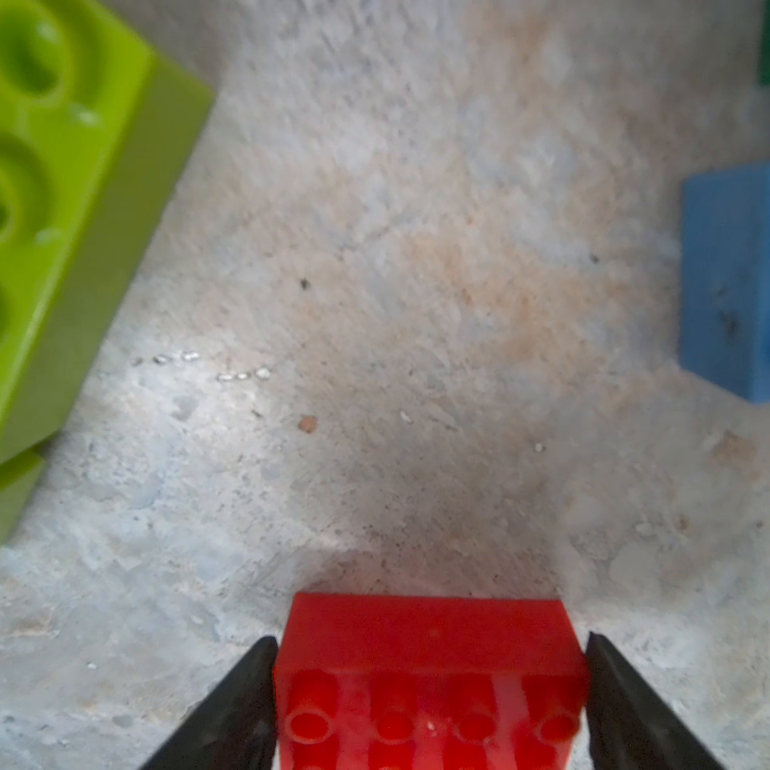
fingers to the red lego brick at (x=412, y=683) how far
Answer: 0.6 in
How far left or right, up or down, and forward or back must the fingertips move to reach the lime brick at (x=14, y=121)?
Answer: 1.9 in left / 3.7 in up / 0.2 in back
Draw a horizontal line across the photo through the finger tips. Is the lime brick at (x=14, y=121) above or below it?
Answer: above
